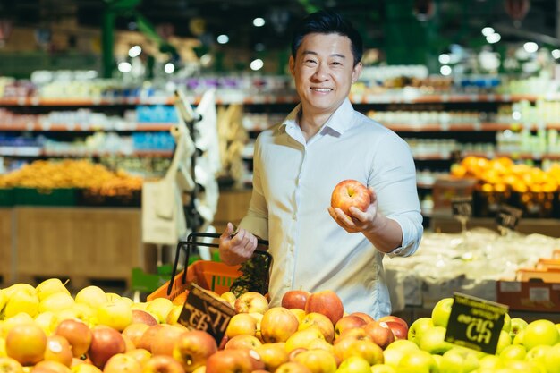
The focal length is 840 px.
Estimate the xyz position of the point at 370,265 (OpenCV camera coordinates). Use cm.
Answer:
(29, 25, 270)

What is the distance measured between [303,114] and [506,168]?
13.3 feet

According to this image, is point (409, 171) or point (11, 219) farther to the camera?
point (11, 219)

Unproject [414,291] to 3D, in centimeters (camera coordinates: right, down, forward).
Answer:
(65, 50, 406)

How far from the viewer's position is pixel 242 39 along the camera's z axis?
975 inches

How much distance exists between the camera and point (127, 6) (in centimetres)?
1277

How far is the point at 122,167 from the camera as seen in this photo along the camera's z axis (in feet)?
36.4

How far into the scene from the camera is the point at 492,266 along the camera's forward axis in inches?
166

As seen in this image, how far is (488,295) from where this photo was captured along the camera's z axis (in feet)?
13.0

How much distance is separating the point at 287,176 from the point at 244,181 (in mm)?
8085

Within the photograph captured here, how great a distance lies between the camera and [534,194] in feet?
20.4

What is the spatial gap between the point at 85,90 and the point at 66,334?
1037 centimetres

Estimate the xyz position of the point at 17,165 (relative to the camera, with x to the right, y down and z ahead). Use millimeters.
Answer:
(-3819, -312, 12273)

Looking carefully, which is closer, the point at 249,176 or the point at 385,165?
the point at 385,165

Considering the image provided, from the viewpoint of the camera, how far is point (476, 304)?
190cm

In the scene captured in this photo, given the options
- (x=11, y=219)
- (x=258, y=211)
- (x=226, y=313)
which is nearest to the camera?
(x=226, y=313)

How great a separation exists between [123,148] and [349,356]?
9895mm

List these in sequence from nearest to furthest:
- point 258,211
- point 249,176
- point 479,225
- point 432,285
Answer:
point 258,211
point 432,285
point 479,225
point 249,176

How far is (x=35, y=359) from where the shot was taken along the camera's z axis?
6.00ft

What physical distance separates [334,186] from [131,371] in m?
1.04

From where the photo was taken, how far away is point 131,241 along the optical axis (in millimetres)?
7996

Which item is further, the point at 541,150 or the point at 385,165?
the point at 541,150

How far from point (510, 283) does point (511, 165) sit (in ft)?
9.61
